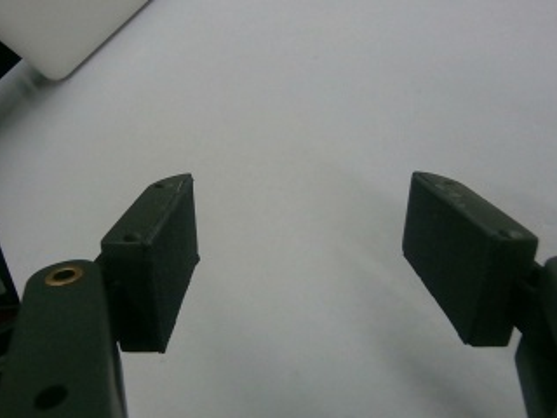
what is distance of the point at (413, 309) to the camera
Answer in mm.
146 mm.
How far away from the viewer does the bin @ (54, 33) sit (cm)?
35.1 cm.
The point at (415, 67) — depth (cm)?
20.8 cm.
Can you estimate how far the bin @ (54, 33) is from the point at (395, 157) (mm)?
345 mm.
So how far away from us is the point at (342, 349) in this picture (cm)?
15.0 cm.
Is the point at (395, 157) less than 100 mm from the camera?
No.
